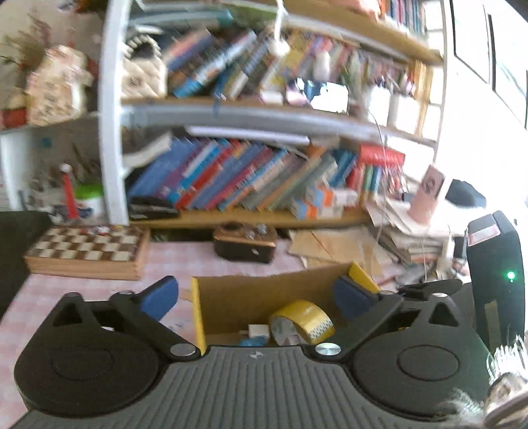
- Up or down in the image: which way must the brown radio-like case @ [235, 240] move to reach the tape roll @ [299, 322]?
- Down
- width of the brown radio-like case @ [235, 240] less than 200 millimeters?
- Yes
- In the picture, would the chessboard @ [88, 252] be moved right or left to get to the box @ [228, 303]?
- Right
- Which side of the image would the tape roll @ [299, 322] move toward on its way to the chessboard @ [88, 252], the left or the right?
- Left
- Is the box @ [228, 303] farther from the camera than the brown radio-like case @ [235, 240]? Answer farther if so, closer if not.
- Closer
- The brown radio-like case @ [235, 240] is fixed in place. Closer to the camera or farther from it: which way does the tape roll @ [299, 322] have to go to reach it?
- Farther
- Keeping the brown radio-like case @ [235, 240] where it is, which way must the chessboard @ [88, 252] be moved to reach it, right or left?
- Right
